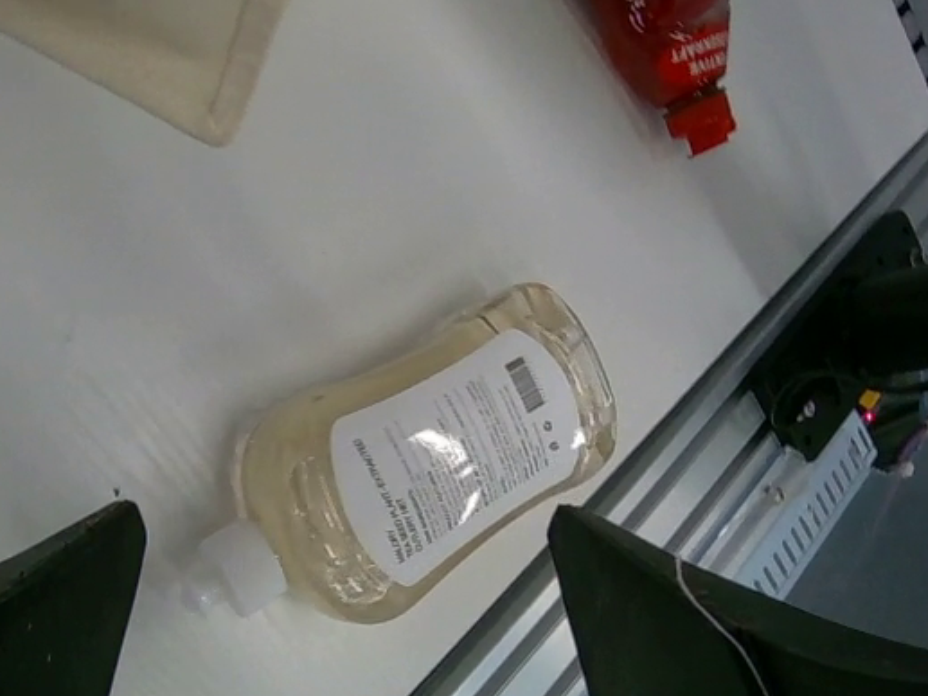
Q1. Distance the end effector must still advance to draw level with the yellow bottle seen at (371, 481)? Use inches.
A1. approximately 2.5 in

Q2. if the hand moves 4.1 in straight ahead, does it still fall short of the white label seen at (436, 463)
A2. nope

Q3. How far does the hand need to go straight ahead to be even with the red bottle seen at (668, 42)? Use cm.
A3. approximately 28.6 cm

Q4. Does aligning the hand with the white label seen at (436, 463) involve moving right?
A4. yep

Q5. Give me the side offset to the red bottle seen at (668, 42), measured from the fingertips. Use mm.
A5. right 151 mm

